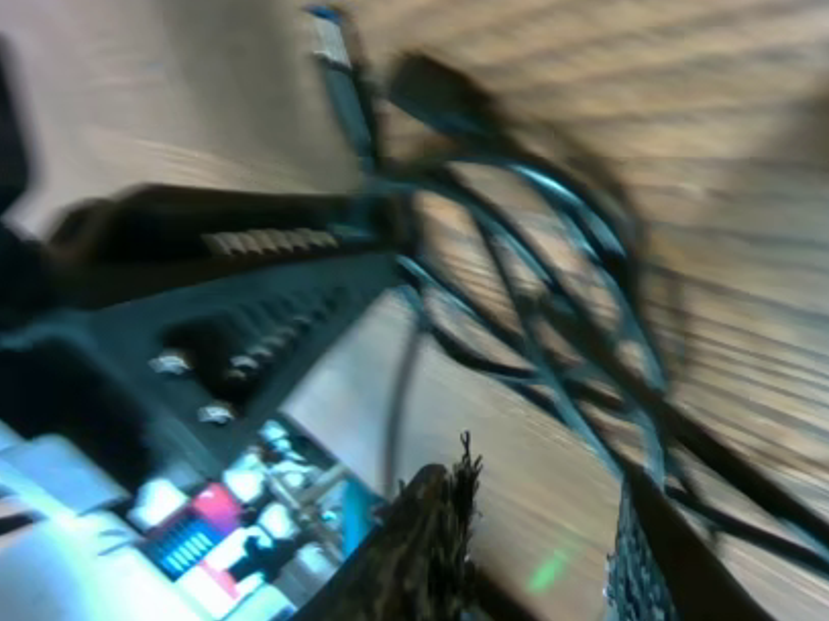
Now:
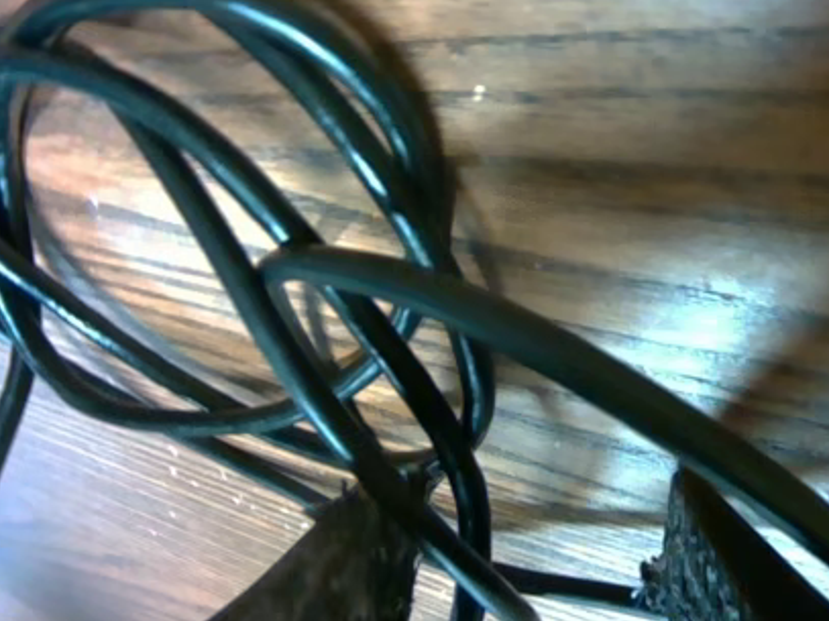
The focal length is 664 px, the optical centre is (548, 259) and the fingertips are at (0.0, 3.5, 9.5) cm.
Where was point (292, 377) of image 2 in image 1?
[546, 369]
